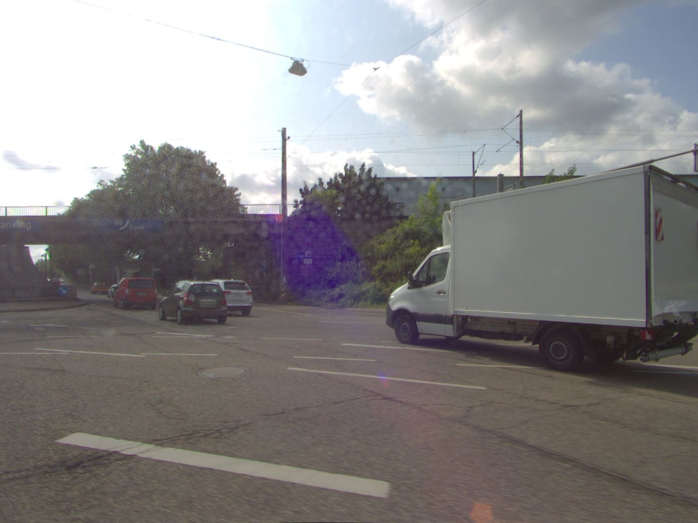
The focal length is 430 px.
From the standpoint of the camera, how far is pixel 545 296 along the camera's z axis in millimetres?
7445

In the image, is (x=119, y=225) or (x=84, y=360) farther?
(x=119, y=225)

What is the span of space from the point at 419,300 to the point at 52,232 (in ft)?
117

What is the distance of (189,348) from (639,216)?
8944mm

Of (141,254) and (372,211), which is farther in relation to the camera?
(141,254)

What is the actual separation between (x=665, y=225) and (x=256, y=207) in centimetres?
2964

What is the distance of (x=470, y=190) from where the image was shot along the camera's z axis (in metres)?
61.4

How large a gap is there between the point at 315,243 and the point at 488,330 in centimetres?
2575

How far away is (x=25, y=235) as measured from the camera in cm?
3276

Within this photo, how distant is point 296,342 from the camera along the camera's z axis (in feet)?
36.6

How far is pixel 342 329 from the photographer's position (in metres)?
15.3

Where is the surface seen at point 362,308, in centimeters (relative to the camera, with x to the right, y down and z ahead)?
(76, 264, 2514)

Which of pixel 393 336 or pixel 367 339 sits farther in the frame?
pixel 367 339

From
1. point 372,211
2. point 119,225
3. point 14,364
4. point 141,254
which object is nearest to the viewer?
point 14,364

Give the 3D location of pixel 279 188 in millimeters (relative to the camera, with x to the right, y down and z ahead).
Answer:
(-4911, -4912, 29891)

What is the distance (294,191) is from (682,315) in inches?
2003

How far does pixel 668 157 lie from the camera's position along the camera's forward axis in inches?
608

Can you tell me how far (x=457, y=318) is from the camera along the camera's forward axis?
28.8ft

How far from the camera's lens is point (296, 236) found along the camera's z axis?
3390 centimetres

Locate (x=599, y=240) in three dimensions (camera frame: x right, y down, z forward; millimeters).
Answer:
(3841, -304, 6866)

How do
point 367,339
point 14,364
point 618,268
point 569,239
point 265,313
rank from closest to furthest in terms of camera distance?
1. point 618,268
2. point 569,239
3. point 14,364
4. point 367,339
5. point 265,313

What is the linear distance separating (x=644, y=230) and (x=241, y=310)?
57.8 ft

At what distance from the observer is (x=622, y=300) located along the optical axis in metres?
6.58
